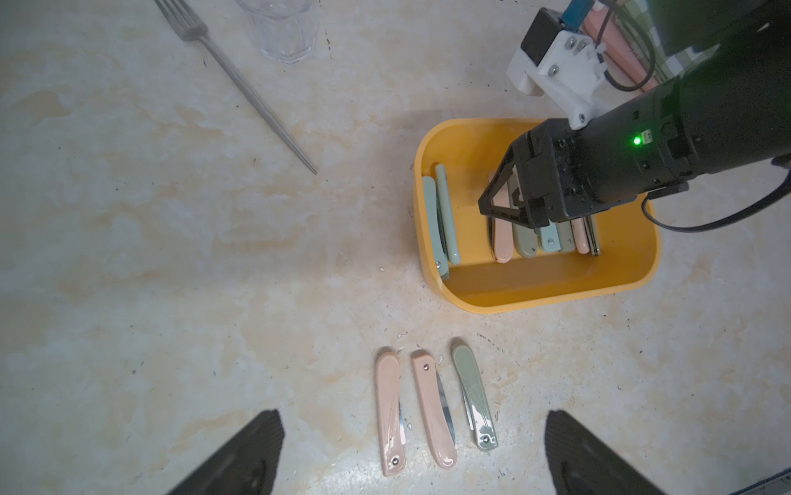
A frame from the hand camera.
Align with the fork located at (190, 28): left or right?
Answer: left
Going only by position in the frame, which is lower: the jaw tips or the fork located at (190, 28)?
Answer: the jaw tips
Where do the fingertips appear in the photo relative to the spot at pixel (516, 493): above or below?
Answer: above
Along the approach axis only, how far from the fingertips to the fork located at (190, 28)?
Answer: roughly 0.275 meters
